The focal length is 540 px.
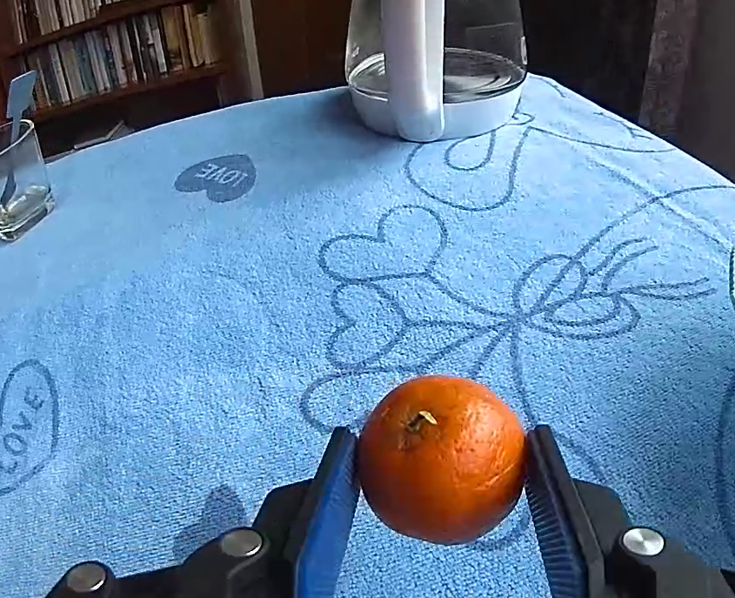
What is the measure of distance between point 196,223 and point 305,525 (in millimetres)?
282

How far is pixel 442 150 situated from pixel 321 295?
0.582 feet

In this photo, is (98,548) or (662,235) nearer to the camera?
(98,548)

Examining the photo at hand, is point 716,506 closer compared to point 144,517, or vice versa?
point 716,506

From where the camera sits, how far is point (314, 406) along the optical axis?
0.713 feet

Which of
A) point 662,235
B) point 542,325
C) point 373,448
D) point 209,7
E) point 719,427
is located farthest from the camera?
point 209,7

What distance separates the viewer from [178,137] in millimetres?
456

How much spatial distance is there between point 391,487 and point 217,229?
0.25 meters

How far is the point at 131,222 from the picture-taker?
0.35 metres

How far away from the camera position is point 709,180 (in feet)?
1.06

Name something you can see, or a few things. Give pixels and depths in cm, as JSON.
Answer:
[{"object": "orange", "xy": [441, 457], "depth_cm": 10.4}]

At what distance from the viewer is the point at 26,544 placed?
170mm

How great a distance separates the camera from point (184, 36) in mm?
1483

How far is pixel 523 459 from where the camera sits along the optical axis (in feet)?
0.36

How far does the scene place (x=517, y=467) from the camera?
0.11 meters

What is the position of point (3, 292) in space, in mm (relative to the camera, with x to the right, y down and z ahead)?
(-248, -5, 300)

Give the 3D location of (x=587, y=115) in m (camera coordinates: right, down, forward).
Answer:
(0.189, -0.163, 0.420)

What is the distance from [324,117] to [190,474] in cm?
34.7
